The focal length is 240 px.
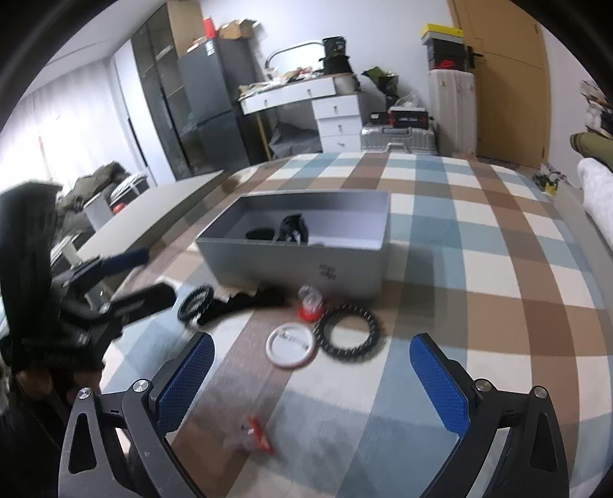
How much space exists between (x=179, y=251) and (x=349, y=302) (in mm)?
290

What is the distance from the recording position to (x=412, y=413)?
125mm

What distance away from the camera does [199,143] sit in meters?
2.096

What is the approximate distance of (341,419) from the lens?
13.3 centimetres

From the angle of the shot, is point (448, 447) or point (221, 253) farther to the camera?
point (221, 253)

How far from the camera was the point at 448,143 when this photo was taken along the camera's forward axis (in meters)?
1.225

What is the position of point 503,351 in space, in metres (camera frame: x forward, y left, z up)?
(0.134, -0.152, -0.069)

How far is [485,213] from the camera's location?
0.270m

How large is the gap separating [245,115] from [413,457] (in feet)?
7.491

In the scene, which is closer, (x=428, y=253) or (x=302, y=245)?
(x=302, y=245)

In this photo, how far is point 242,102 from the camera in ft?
5.186

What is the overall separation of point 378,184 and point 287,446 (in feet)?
1.291

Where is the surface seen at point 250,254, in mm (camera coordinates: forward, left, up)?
(202, 55, 10)

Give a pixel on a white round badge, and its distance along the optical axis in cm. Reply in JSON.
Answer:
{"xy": [291, 345], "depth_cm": 18.3}

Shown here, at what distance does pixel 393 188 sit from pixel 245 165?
1.980 metres

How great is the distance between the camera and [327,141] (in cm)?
163.5

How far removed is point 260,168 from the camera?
1.867 ft

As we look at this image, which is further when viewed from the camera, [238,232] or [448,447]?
[238,232]
